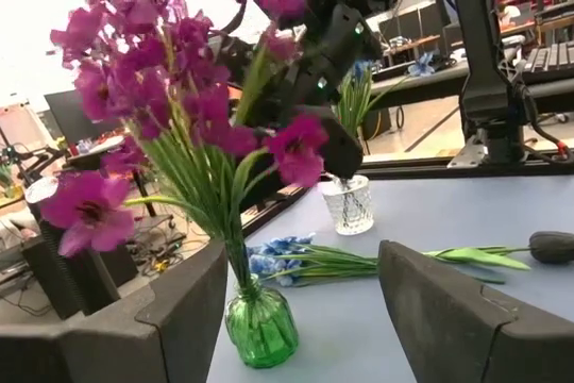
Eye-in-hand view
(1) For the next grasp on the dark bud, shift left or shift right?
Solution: right
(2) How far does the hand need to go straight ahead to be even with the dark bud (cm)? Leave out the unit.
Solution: 20.3
